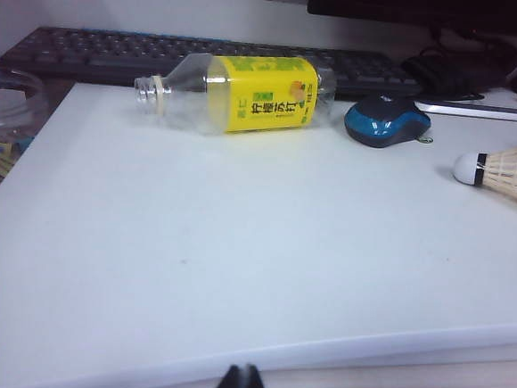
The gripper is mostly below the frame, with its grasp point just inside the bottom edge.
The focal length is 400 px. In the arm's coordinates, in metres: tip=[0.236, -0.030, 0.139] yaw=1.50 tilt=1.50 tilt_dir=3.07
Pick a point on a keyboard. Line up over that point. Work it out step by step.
Keyboard: pixel (103, 57)
Where the gripper would land: below the image
Offset right in the image ≈ -0.179 m
Offset up in the image ≈ 0.376 m
Image right, in the arm's axes = (cos(yaw), sin(yaw)) = (cos(1.50), sin(1.50)) = (0.071, 0.997)
Image up, in the arm's axes = (-sin(yaw), cos(yaw)) = (-0.997, 0.071)
Move = offset right × image right + offset up × image up = -0.179 × (0.071, 0.997) + 0.376 × (-0.997, 0.071) = (-0.388, -0.152) m
New position = tip + move = (0.236, -0.030) + (-0.388, -0.152) = (-0.152, -0.182) m
Distance to move = √((-0.388)² + (-0.152)²) = 0.417 m
Already lined up (within 0.02 m)? 0.417 ≥ 0.02, so no
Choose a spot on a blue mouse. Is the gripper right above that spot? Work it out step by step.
Blue mouse: pixel (381, 120)
Where the gripper would land: below the image
Offset right in the image ≈ 0.098 m
Offset up in the image ≈ 0.300 m
Image right, in the arm's axes = (cos(yaw), sin(yaw)) = (cos(1.50), sin(1.50)) = (0.071, 0.997)
Image up, in the arm's axes = (-sin(yaw), cos(yaw)) = (-0.997, 0.071)
Move = offset right × image right + offset up × image up = 0.098 × (0.071, 0.997) + 0.300 × (-0.997, 0.071) = (-0.292, 0.119) m
New position = tip + move = (0.236, -0.030) + (-0.292, 0.119) = (-0.056, 0.089) m
Distance to move = √((-0.292)² + 0.119²) = 0.315 m
Lined up (within 0.02 m)? 0.315 ≥ 0.02, so no
